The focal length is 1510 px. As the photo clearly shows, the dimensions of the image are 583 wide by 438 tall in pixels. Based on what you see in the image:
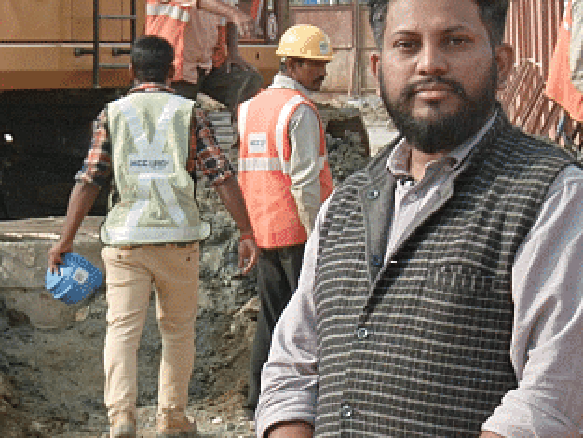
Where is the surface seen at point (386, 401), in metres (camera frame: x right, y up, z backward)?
(0.15, -0.29, -2.42)

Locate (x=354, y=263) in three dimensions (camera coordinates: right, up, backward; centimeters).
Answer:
(11, -7, -253)

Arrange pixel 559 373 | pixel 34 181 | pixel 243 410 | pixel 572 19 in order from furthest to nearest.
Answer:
pixel 34 181, pixel 572 19, pixel 243 410, pixel 559 373

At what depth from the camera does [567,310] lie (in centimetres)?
230

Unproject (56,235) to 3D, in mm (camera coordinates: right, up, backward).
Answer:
(-1591, -113, -10183)

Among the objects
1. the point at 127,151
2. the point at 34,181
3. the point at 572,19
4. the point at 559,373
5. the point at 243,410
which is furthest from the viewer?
the point at 34,181

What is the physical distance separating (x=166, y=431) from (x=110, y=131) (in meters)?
1.63

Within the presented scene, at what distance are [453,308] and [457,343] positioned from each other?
56 mm

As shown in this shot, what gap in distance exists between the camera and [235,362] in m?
9.58

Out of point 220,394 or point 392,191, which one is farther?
point 220,394

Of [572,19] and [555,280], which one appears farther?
[572,19]

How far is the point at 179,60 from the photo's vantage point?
10750mm

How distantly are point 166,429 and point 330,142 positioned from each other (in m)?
7.28

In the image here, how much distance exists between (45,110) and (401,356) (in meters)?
11.6

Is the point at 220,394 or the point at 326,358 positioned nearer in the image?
the point at 326,358

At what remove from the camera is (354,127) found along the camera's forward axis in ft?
50.3

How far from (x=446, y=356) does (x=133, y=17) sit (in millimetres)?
10331

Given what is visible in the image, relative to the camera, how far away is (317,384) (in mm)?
2624

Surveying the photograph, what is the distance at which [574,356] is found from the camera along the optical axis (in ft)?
7.56

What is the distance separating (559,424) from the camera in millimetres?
2291

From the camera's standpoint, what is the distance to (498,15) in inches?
101

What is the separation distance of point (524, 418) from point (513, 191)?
36 cm

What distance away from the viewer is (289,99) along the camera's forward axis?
24.7 feet
